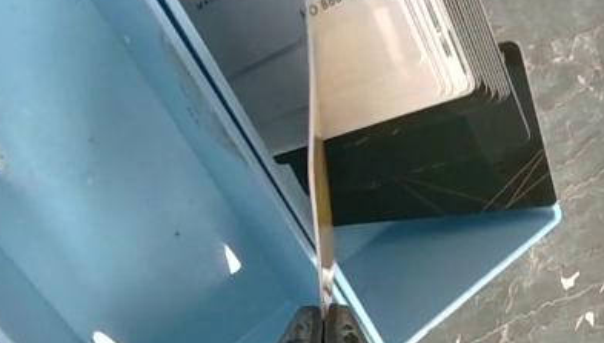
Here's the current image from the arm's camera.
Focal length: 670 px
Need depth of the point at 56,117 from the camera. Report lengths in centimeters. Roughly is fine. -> 21 cm.
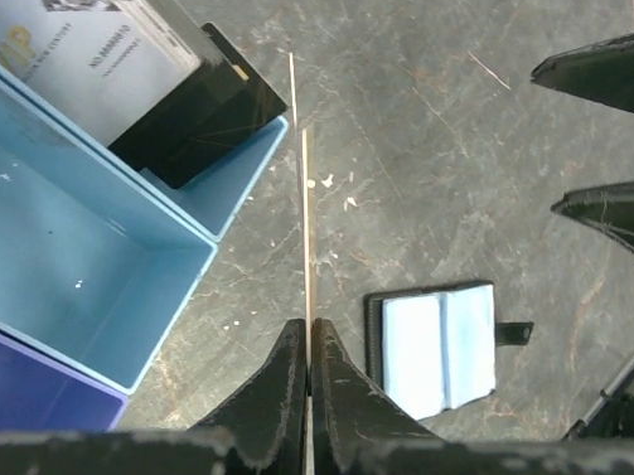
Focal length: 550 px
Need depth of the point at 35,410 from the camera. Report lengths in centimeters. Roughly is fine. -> 26 cm.
